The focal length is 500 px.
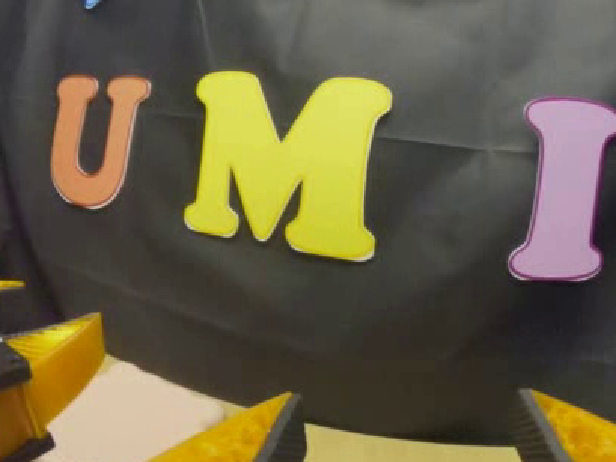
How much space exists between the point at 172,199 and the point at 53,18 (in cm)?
70.7

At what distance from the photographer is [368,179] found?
710 mm

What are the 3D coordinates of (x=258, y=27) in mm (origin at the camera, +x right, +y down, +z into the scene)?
(-105, -401, 759)

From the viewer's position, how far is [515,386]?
699 mm

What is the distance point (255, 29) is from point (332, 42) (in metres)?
0.153

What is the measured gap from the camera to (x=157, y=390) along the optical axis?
0.904 meters

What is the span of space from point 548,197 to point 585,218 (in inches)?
2.75

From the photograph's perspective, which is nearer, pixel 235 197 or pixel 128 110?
pixel 235 197

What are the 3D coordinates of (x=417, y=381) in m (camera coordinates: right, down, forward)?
(0.172, 0.293, 0.739)

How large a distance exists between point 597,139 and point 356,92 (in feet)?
1.275

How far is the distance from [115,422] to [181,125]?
0.645 m

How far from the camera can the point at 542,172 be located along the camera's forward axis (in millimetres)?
616

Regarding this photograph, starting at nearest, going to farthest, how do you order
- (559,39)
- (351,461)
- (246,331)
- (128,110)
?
(559,39), (351,461), (246,331), (128,110)

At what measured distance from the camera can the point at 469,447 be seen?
740 millimetres

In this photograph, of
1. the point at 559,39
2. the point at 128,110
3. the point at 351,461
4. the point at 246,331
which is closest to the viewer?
the point at 559,39

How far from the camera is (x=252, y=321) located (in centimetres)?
80.6

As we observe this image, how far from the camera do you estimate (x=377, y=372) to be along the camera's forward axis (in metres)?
0.751

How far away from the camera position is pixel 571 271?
2.042ft

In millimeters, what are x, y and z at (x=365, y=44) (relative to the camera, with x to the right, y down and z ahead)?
(83, -345, 704)

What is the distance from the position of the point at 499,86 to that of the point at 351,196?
303 mm

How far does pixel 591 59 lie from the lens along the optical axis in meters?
0.592

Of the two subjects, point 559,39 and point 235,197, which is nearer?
point 559,39

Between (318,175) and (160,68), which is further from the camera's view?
(160,68)
